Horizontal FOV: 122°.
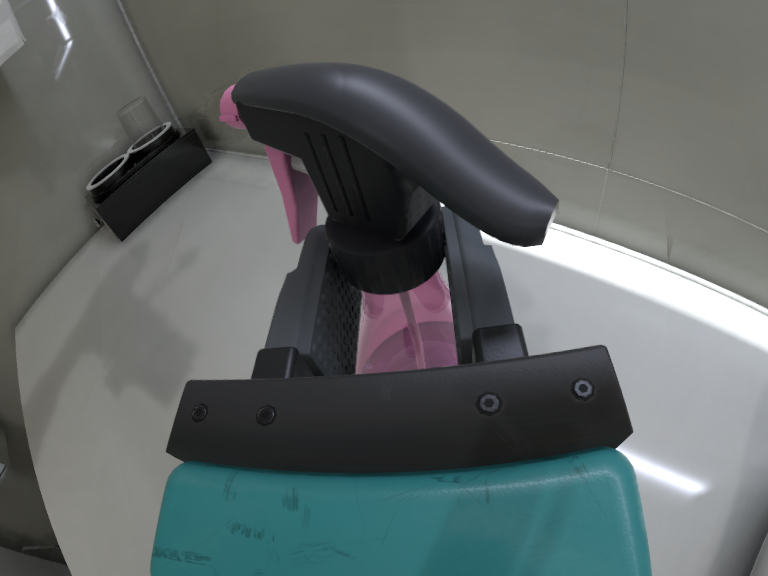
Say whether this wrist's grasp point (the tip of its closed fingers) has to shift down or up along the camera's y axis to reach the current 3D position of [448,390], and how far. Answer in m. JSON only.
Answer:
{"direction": "down", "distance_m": 0.031}

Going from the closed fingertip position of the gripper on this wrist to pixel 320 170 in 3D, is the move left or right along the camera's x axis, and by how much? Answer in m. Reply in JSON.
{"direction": "left", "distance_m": 0.021}

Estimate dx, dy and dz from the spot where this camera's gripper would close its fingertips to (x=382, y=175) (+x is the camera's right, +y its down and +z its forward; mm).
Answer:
(-5, -13, -53)

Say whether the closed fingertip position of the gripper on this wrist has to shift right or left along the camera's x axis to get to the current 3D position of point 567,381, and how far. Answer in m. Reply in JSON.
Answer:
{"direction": "right", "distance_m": 0.029}

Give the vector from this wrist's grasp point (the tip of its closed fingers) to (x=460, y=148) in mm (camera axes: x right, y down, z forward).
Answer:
(11, -17, -61)

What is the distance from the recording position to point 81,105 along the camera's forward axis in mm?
458

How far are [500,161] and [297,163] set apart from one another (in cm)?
6.2

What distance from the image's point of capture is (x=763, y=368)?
0.578 feet

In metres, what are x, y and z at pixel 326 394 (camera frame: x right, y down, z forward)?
(-0.011, 0.021, 0.068)

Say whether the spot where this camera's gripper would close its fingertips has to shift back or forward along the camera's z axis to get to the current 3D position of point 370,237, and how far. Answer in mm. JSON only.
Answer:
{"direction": "back", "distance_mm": 31}

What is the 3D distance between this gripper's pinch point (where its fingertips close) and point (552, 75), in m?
0.207

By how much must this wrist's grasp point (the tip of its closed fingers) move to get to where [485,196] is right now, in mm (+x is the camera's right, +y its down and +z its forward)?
(15, -6, -62)

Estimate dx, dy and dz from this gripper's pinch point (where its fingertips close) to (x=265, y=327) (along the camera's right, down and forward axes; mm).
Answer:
(-114, 48, 190)

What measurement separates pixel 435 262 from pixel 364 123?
0.168ft

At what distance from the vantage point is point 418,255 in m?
0.099

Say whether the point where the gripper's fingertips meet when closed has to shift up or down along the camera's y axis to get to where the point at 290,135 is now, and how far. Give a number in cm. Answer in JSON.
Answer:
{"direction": "up", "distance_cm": 2.7}

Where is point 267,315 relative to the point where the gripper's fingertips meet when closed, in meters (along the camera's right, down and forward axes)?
(-0.115, 0.038, 0.199)

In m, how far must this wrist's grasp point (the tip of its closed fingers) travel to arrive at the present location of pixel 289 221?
0.043

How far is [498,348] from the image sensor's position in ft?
0.239

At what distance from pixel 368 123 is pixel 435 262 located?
51 mm
